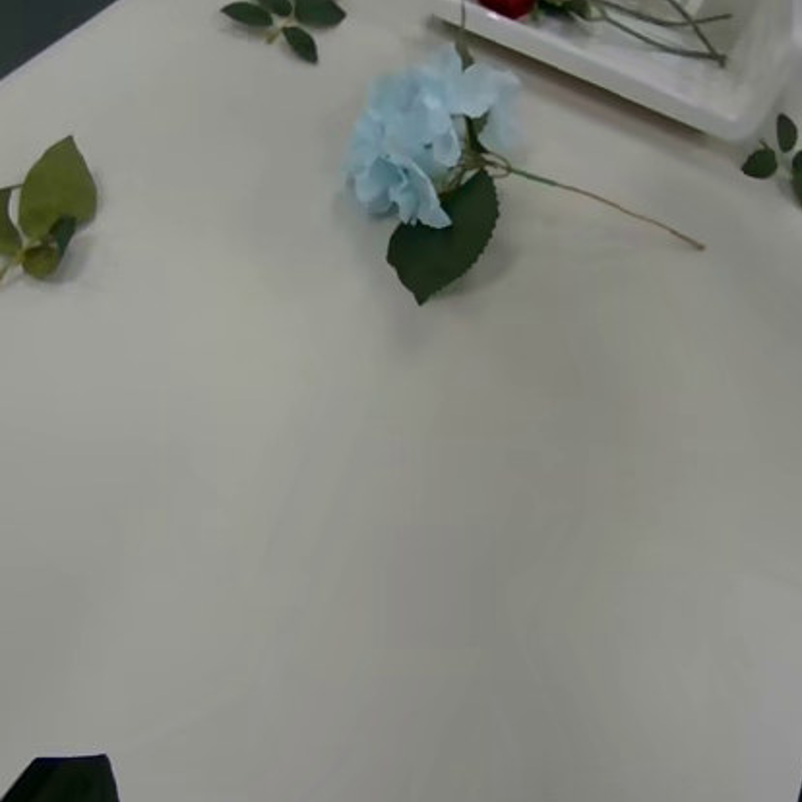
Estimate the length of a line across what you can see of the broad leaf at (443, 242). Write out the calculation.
Actual size ≈ 8.3 cm
Edge pixels: (398, 274), (497, 205)
Size in pixels = √((497 - 398)² + (274 - 205)²) = 121 px
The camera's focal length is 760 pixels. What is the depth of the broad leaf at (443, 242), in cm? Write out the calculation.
Distance from the camera = focal length · actual size / size in pixels = 760 · 8.3 / 121 = 52.1 cm
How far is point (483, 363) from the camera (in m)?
0.512
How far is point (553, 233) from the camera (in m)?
0.615
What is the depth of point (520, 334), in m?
0.536
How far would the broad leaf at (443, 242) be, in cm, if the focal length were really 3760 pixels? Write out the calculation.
Distance from the camera = focal length · actual size / size in pixels = 3760 · 8.3 / 121 = 257.9 cm
